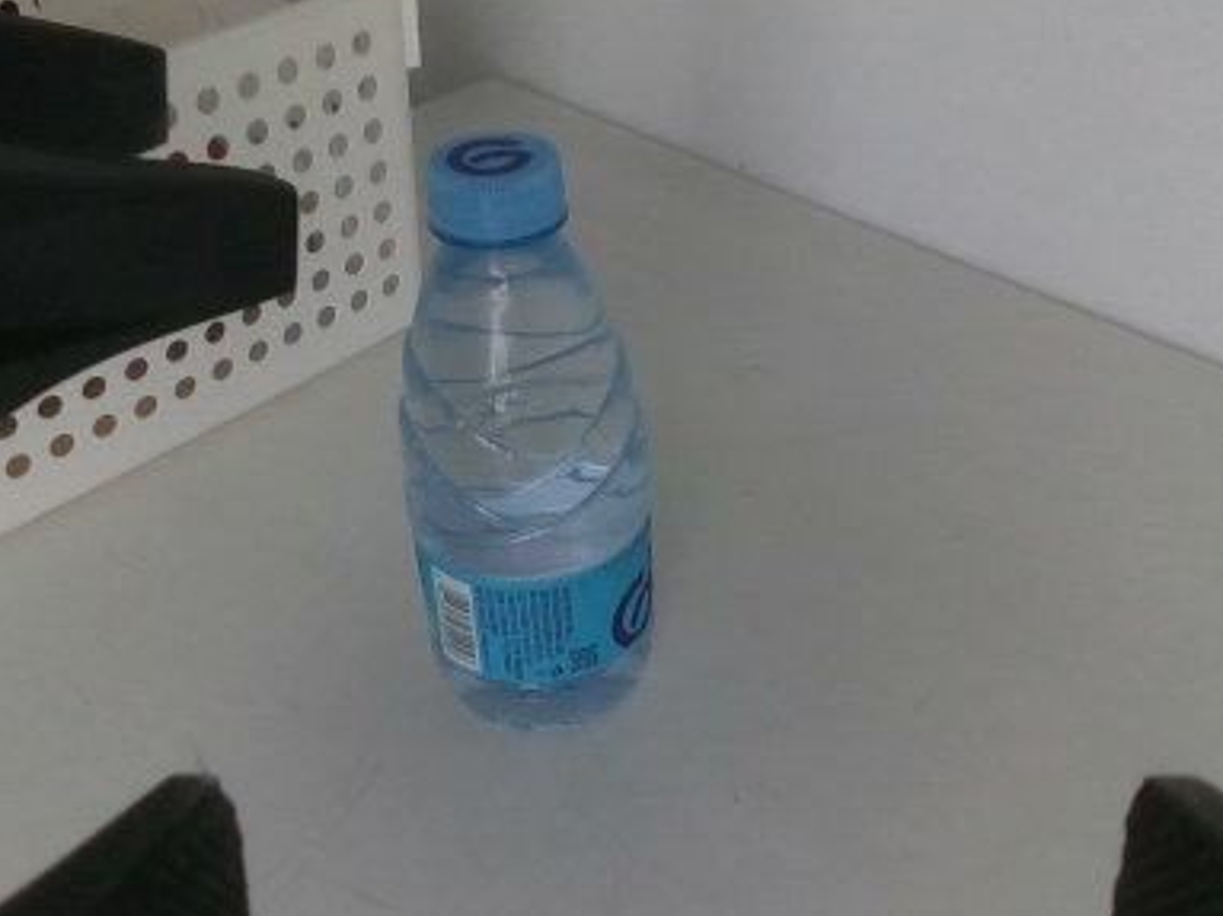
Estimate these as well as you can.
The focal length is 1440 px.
<question>Which is the closer of the two, the bottle @ 528,458 or the dustbin @ 295,113?</question>
<answer>bottle</answer>
<question>How wide does the hand have to open to take the bottle @ 528,458 (cm)? Number only.</question>
<answer>6.1</answer>
<question>How far is the bottle @ 528,458 to the dustbin @ 295,113 (cm)? Number only.</question>
<answer>20.9</answer>
